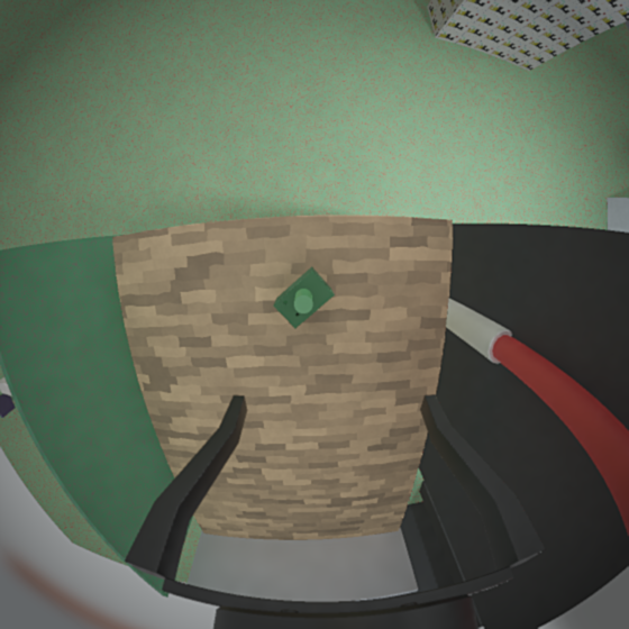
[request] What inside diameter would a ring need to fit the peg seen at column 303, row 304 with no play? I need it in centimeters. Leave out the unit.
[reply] 3.0
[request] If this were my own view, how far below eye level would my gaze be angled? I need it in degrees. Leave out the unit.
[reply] 74
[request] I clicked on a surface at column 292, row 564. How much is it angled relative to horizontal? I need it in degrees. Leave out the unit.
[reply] 90
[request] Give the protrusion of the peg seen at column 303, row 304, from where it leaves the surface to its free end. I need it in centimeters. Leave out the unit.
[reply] 5.5
